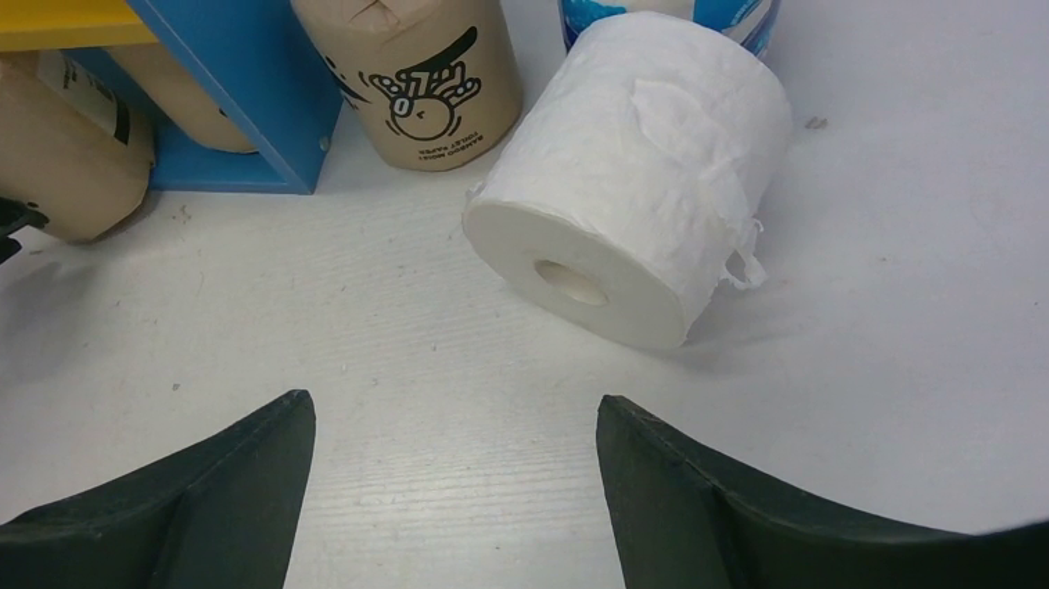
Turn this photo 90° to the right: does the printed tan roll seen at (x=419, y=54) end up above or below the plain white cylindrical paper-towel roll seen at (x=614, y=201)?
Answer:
above
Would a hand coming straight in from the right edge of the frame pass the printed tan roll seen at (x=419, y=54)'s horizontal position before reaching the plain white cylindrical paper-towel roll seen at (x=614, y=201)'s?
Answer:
no
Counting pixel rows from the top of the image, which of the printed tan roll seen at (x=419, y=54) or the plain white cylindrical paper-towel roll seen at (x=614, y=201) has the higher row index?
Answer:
the plain white cylindrical paper-towel roll
